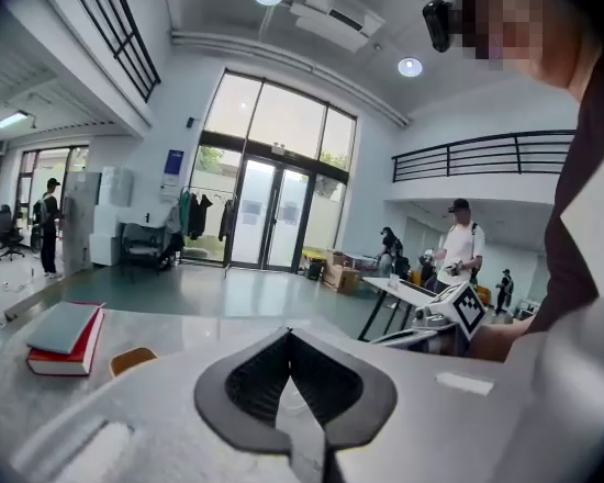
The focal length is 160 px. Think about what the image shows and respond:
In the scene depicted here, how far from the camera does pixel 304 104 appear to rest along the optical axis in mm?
3501

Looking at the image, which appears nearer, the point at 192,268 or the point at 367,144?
the point at 192,268

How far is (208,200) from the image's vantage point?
2.659m

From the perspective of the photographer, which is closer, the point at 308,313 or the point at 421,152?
the point at 308,313

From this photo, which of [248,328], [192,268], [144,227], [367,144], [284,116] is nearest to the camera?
[248,328]

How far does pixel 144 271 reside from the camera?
202.8cm

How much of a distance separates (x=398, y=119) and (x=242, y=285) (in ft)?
18.955

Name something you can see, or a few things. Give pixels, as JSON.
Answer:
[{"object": "tan shallow tray", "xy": [133, 360]}, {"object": "red book", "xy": [86, 350]}]

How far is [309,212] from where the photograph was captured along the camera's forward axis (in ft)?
12.881

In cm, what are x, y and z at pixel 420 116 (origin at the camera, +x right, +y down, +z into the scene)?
(324.4, -337.3, 340.5)

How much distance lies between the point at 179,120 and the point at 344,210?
13.643 feet

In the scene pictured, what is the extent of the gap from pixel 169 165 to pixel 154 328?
127.21 inches

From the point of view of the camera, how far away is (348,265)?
149.18 inches

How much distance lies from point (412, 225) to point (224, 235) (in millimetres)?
5632

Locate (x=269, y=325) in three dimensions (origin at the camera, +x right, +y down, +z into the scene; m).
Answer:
(-0.124, 0.331, 0.597)

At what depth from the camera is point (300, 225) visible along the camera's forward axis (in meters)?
3.893

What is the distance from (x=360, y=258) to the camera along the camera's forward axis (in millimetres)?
3802

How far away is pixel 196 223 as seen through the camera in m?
2.514
